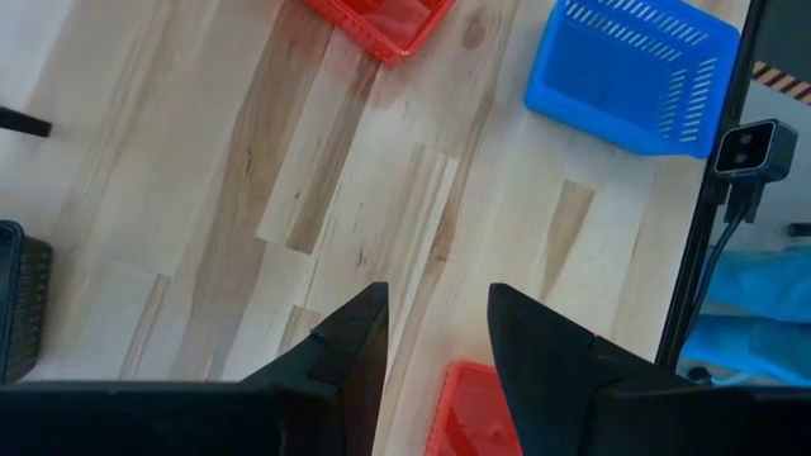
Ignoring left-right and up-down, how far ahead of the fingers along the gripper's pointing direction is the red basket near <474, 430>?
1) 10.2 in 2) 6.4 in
2)
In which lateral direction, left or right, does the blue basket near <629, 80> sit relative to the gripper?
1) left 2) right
2)
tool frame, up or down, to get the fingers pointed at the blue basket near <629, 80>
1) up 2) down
1)
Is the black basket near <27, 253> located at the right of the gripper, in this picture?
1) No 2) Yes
1)
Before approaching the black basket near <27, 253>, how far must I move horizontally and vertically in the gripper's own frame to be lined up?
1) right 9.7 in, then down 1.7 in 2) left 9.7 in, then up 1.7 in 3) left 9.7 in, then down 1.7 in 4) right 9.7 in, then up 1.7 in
3)
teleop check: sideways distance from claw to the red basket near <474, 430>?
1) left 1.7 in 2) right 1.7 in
2)
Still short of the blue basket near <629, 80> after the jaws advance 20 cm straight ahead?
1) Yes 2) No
1)
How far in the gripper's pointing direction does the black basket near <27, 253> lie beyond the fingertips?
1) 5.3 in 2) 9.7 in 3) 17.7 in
1)
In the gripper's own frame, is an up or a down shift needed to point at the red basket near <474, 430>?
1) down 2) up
1)
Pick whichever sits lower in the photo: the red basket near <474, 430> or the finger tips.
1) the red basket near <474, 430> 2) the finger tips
1)
